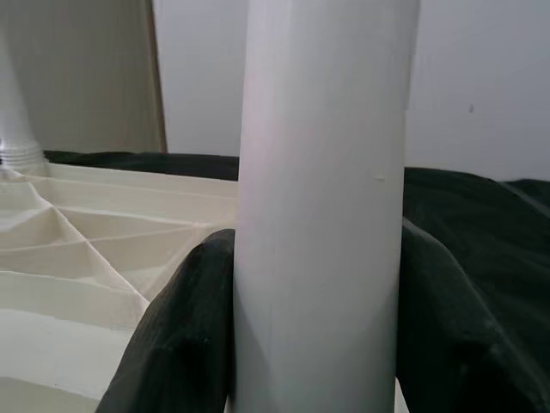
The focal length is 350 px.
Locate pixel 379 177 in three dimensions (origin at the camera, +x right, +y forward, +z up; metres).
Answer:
(0.019, 0.064, 0.005)

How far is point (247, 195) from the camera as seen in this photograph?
71mm

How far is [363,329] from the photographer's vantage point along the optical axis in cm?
6.4

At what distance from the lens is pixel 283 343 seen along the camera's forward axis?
64 mm

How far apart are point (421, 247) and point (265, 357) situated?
37mm

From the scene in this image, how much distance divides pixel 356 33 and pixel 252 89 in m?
0.022

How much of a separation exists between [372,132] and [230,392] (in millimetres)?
57

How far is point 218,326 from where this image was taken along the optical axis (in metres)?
0.061

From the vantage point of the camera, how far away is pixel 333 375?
64 millimetres

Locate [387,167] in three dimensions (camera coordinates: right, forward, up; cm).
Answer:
(2.1, 6.5, 0.7)

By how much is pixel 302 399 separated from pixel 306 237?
3.0 cm

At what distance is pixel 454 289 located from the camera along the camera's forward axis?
0.199 ft

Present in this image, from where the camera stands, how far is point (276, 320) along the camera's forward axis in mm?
64

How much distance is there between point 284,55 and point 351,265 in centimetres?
4.0

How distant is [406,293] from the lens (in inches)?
2.65

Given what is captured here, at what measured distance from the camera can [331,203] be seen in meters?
0.062

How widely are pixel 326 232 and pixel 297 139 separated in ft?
0.057

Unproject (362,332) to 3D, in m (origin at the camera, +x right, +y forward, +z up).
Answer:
(0.016, 0.064, -0.024)
